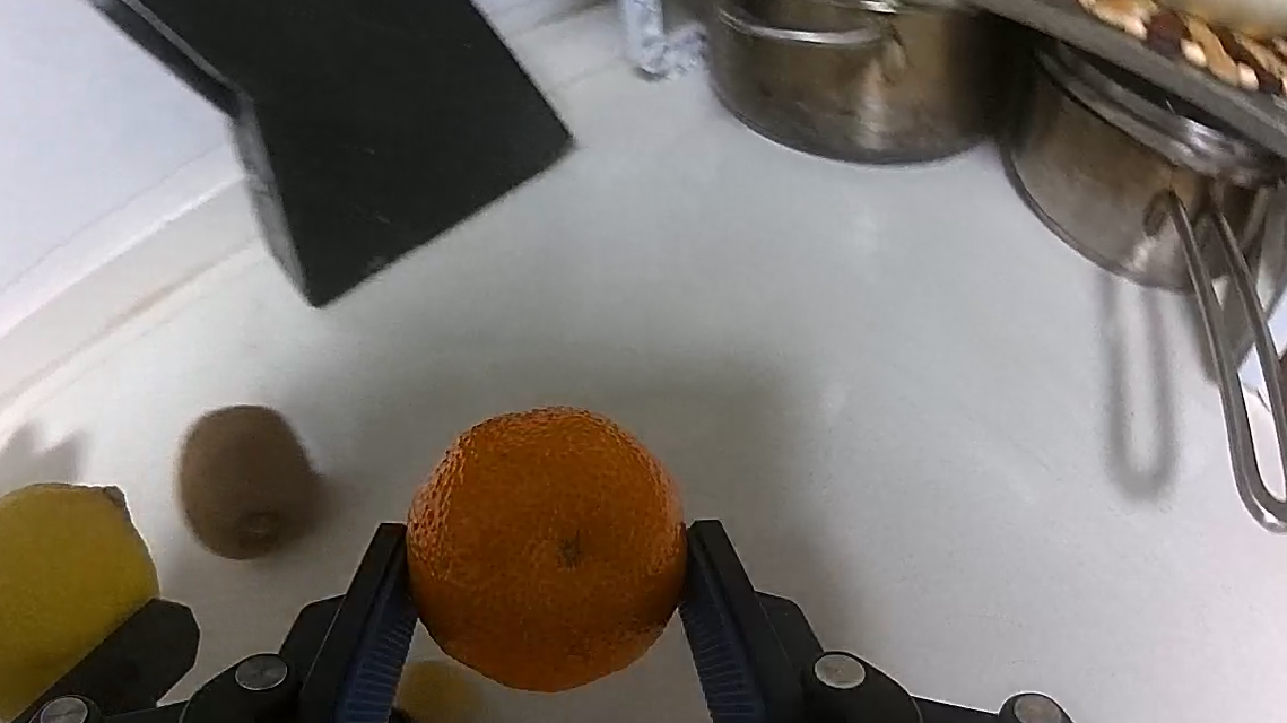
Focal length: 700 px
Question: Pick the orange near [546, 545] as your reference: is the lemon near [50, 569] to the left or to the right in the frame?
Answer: left

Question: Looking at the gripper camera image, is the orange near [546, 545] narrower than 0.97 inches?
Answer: no

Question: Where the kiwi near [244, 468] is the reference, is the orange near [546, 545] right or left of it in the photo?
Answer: right

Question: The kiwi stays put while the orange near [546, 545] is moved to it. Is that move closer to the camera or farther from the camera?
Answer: farther

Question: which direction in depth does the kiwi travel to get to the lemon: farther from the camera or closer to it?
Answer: closer

